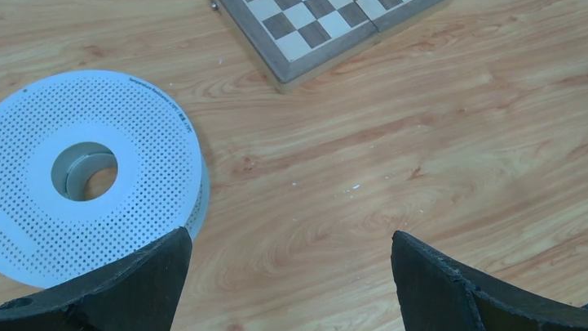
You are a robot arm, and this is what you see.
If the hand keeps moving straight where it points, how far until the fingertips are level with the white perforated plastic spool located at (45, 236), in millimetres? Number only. 71
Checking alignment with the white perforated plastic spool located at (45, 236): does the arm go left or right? left
